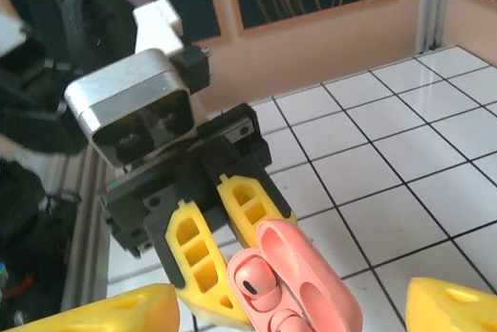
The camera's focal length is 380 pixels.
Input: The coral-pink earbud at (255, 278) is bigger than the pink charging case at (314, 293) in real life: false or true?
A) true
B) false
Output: B)
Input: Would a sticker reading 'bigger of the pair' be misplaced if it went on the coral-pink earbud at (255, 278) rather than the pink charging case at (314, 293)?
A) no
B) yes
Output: B)
